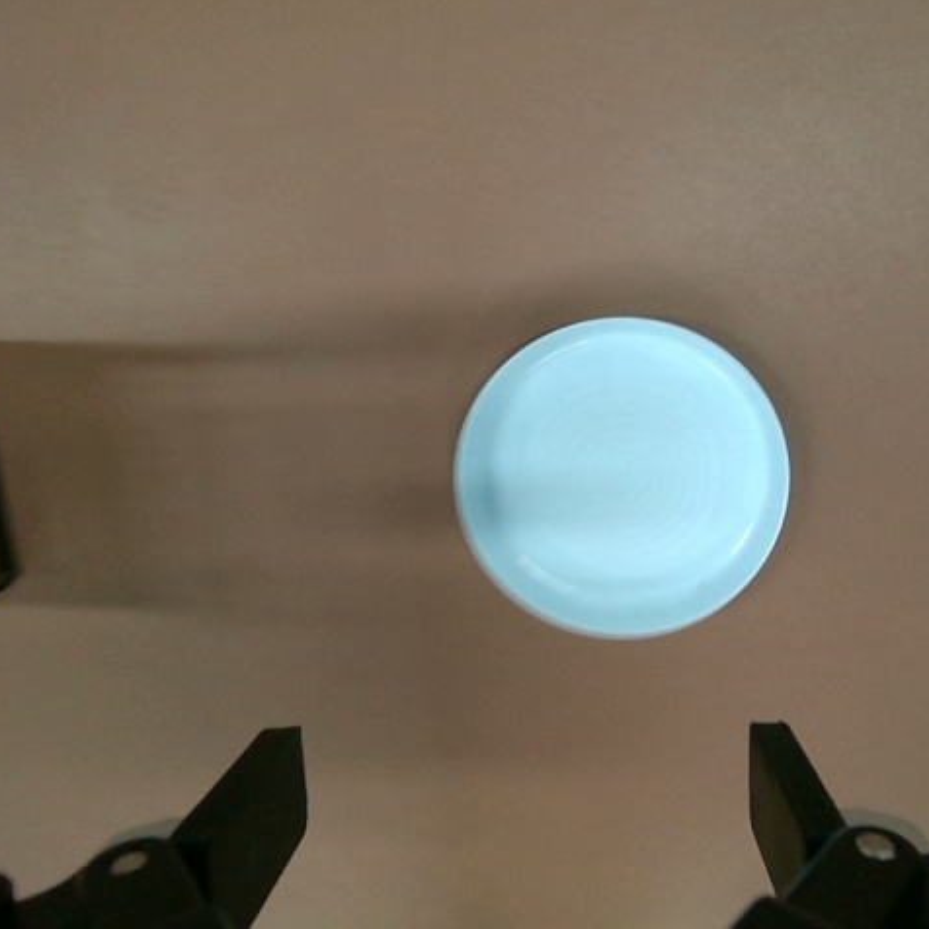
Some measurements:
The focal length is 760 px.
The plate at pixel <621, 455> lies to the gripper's right.
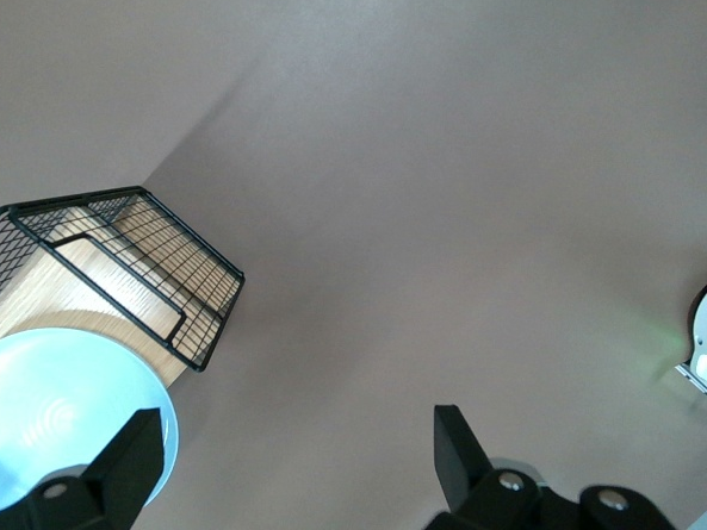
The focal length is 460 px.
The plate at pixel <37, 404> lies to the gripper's left.
